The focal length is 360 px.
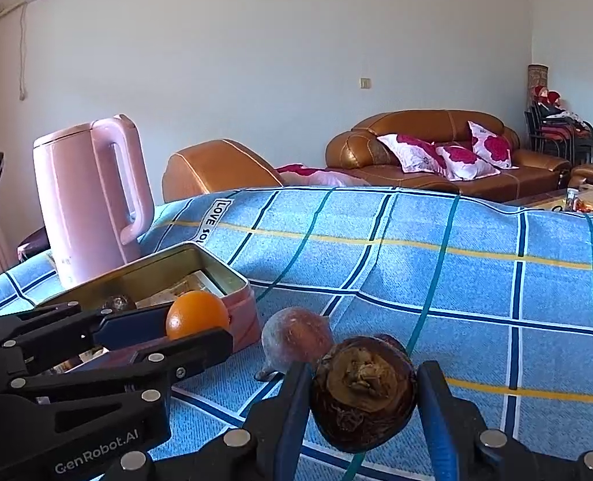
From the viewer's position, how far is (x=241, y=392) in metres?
0.221

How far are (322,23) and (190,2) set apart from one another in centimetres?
98.9

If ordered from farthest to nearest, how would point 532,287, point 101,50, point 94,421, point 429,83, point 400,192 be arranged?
1. point 429,83
2. point 101,50
3. point 400,192
4. point 532,287
5. point 94,421

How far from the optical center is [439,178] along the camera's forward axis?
6.525 ft

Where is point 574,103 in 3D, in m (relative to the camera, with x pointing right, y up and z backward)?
(3.003, 1.686, -2.873)

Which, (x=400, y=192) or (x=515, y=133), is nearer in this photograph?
(x=400, y=192)

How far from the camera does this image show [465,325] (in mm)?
249

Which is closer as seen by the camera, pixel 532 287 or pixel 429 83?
pixel 532 287

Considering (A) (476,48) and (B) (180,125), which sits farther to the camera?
(A) (476,48)

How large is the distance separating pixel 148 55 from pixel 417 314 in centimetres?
238.0

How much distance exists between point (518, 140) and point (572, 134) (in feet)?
1.940

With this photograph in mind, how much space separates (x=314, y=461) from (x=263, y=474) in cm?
11.6

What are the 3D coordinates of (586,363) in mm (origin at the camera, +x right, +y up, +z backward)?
(199, -83, -173)

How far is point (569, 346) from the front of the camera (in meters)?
0.193

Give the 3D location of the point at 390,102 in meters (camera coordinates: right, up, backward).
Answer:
(0.730, 1.165, -2.713)

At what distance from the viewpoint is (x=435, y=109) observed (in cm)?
289.0

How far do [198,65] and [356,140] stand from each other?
122.0 cm

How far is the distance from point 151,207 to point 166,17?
2192 millimetres

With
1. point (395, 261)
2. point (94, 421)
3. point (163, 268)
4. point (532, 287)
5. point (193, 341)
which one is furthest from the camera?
point (163, 268)

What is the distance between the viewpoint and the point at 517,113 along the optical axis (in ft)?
10.816

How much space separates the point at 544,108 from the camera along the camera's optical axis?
2.866 meters

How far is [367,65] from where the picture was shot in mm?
2553

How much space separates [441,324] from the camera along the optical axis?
0.256 metres
